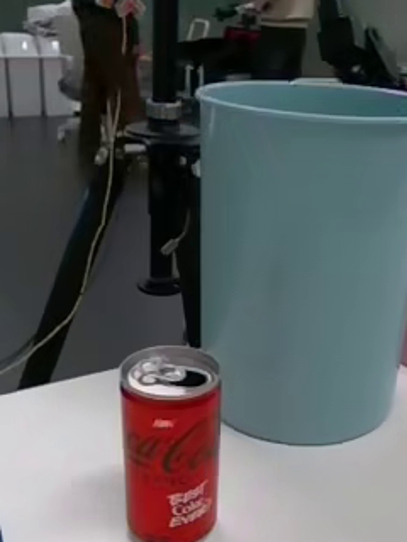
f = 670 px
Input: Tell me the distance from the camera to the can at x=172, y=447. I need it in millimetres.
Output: 327 millimetres
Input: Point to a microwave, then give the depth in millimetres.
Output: I don't see the microwave anywhere in the frame.
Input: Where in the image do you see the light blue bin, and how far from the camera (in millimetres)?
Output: x=307, y=258, 395 millimetres
